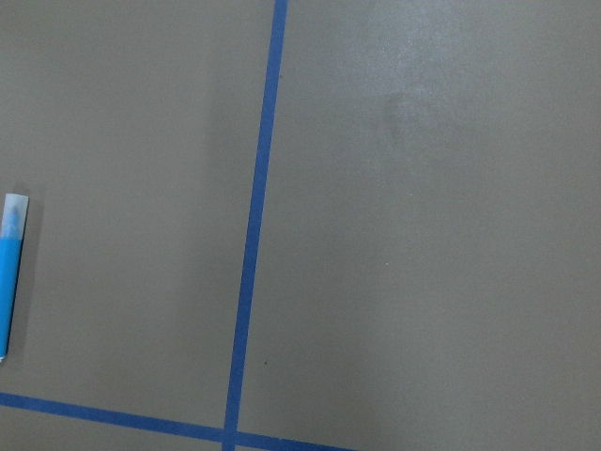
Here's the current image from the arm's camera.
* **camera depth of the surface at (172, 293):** 33 cm
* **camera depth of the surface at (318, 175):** 32 cm
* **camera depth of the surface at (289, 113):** 33 cm
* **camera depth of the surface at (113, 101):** 34 cm
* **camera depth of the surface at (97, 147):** 34 cm
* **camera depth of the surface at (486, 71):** 31 cm
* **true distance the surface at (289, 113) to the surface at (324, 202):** 7 cm
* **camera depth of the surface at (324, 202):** 32 cm
